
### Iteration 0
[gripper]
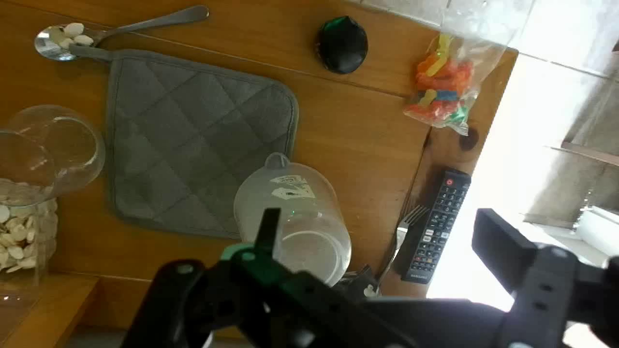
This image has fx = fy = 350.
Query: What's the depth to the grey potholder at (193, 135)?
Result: Approximately 41.5 centimetres
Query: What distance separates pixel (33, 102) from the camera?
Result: Approximately 38.6 centimetres
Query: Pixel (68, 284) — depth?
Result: Approximately 44.1 centimetres

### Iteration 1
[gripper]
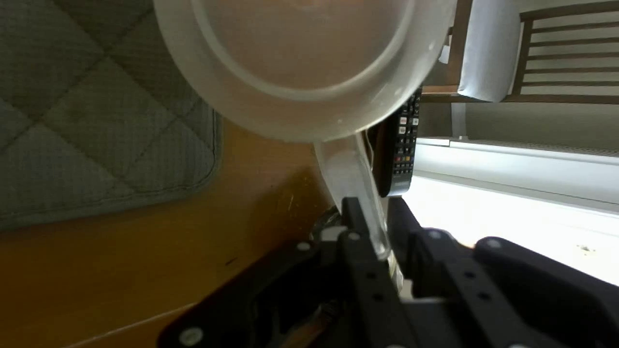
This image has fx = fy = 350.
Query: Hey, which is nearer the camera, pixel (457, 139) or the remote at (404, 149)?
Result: The remote at (404, 149)
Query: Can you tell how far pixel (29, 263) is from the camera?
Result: Approximately 20.6 centimetres

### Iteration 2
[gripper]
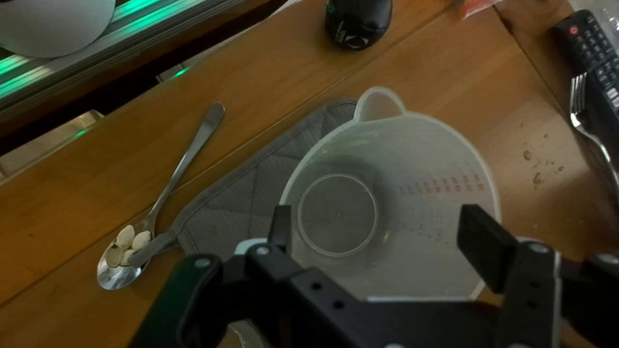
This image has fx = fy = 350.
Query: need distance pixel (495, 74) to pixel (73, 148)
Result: Approximately 39.4 centimetres
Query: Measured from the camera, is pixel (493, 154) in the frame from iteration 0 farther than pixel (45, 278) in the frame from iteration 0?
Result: Yes
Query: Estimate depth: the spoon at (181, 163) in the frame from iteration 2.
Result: Approximately 29.9 centimetres
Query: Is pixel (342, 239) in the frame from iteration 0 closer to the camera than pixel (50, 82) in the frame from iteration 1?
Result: No
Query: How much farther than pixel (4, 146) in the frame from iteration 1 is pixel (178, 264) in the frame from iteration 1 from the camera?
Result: Approximately 8.3 centimetres
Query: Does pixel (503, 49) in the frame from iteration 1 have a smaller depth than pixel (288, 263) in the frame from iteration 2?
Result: No
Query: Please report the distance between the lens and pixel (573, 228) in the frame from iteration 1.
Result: Approximately 114.6 centimetres
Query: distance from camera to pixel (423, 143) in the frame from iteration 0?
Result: Approximately 46.1 centimetres
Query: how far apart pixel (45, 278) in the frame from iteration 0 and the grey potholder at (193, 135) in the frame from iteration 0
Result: Approximately 26.1 centimetres
